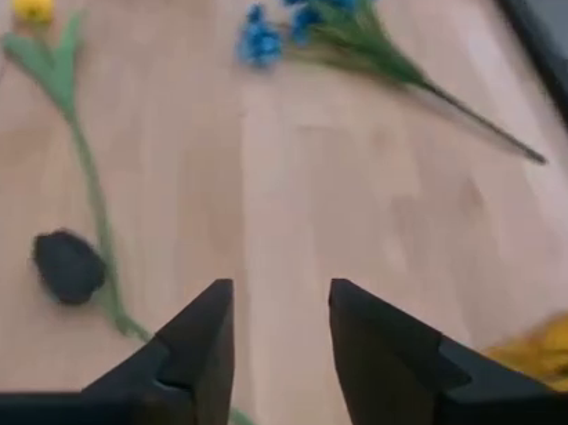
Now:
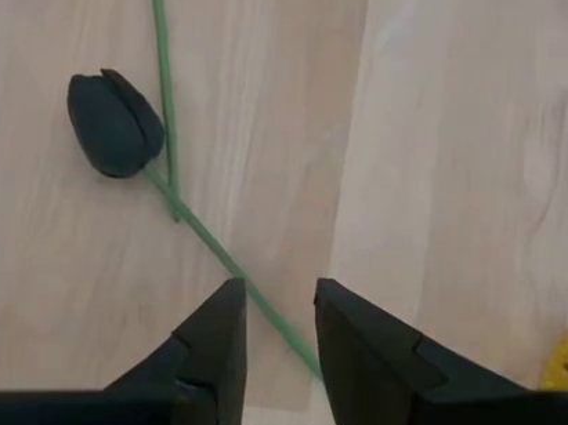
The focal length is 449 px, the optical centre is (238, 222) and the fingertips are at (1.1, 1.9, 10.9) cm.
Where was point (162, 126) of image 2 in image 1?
[103, 262]
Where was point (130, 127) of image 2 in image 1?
[81, 264]
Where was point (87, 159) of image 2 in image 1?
[49, 293]
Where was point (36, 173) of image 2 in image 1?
[7, 315]
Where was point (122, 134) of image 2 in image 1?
[75, 270]
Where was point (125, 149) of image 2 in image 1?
[78, 281]
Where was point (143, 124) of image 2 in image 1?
[89, 262]
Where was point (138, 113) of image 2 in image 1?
[85, 254]
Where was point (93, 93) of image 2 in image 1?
[53, 243]
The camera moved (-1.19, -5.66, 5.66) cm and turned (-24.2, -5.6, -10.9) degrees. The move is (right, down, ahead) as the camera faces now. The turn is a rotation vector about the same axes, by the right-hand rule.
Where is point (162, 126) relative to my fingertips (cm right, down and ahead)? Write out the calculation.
In image 1: (103, 262)
Lens distortion: small
Corrected for the turn = (103, 262) rotated by (24.2, 5.6, 10.9) degrees = (156, 45)
Shift in y = 45 − 126 = -81 px
Pixels from centre = 45 − 222 = -177 px
Depth = (focal length × move down − pixels from centre × move ahead) / shift = (449 × (-5.66) − (-177) × 5.66) / (-81) = (-2541.34 − (-1001.82)) / (-81) = -1539.52 / (-81) = 19.0 cm
Right of the camera = (x − centre x) × depth / focal length = (162 − 238) × 19.0 / 449 = -3.2 cm
Down from the camera = (y − centre y) × depth / focal length = (126 − 222) × 19.0 / 449 = -4.1 cm
Offset = (right, down, depth) − fingertips = (-3.2, -4.1, 19.0) − (1.1, 1.9, 10.9) = (-4.3, -6.0, 8.1) cm
If I closed now, would that point be between the fingertips? no
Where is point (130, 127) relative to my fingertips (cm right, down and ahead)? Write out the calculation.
In image 1: (81, 264)
Lens distortion: small
Corrected for the turn = (81, 264) rotated by (24.2, 5.6, 10.9) degrees = (134, 43)
Shift in y = 43 − 127 = -84 px
Pixels from centre = 43 − 222 = -179 px
Depth = (focal length × move down − pixels from centre × move ahead) / shift = (449 × (-5.66) − (-179) × 5.66) / (-84) = (-2541.34 − (-1013.14)) / (-84) = -1528.2 / (-84) = 18.2 cm
Right of the camera = (x − centre x) × depth / focal length = (130 − 238) × 18.2 / 449 = -4.4 cm
Down from the camera = (y − centre y) × depth / focal length = (127 − 222) × 18.2 / 449 = -3.9 cm
Offset = (right, down, depth) − fingertips = (-4.4, -3.9, 18.2) − (1.1, 1.9, 10.9) = (-5.5, -5.8, 7.3) cm
If I closed now, would that point be between the fingertips? no
